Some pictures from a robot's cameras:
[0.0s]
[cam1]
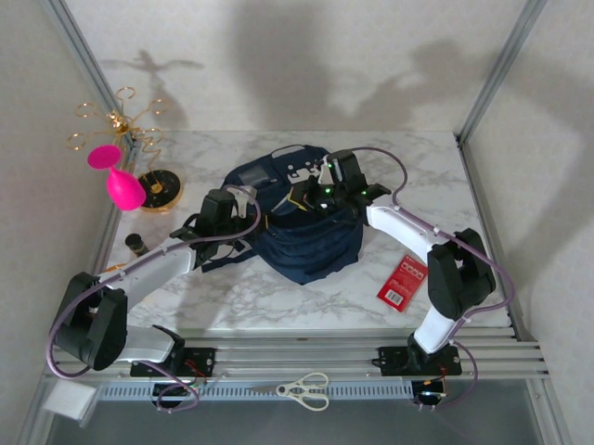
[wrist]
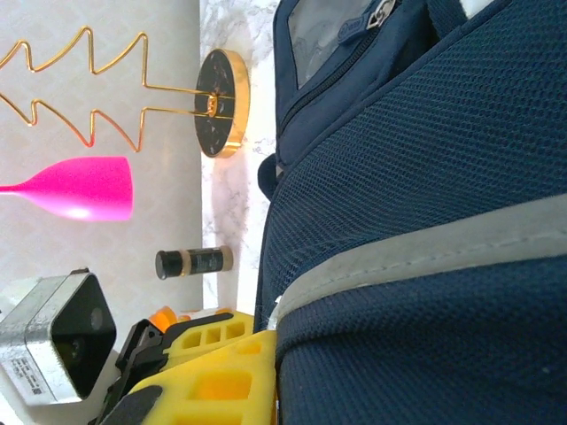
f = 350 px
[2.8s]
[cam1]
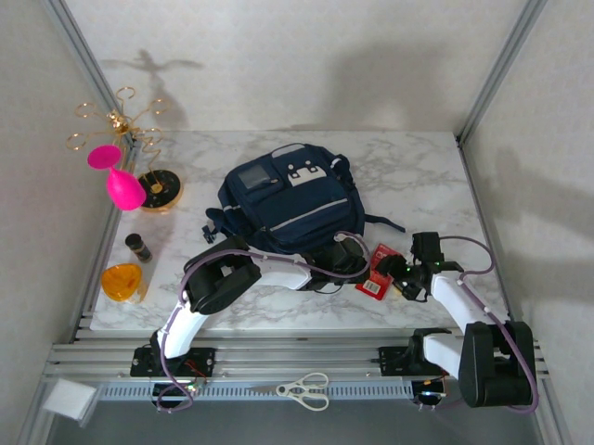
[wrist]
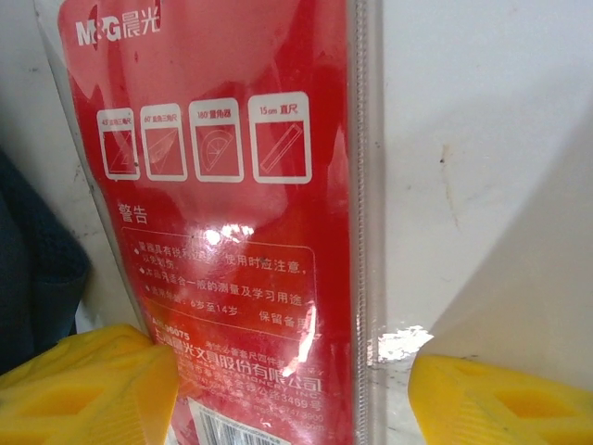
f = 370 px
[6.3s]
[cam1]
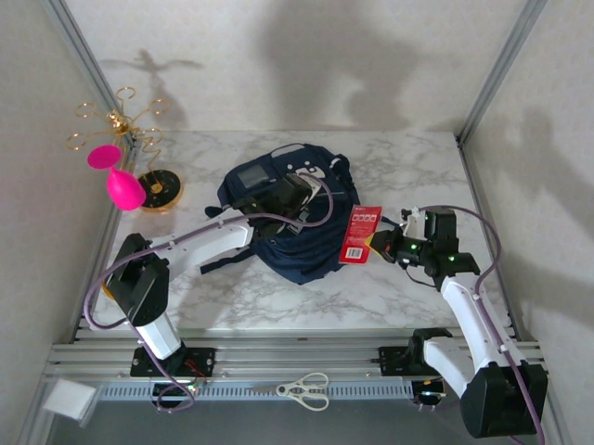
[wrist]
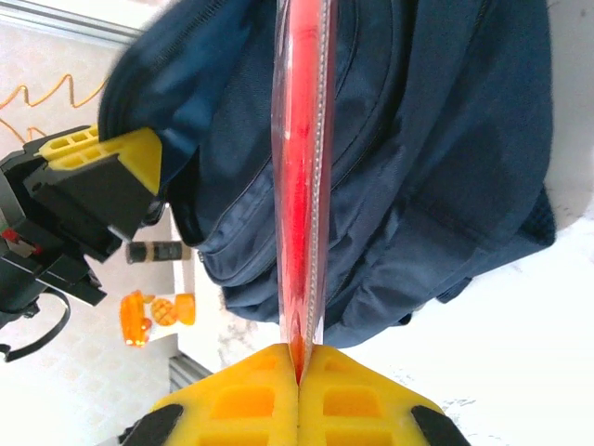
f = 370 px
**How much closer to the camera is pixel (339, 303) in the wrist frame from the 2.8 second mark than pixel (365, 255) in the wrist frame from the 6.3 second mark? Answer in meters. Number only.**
0.115

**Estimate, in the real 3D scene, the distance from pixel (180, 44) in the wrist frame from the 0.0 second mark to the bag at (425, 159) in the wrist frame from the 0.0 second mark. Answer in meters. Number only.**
0.658

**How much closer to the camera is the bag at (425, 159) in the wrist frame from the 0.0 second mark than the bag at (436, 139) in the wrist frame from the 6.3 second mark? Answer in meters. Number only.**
0.056

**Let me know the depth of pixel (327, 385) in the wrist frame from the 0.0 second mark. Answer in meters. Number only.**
0.064

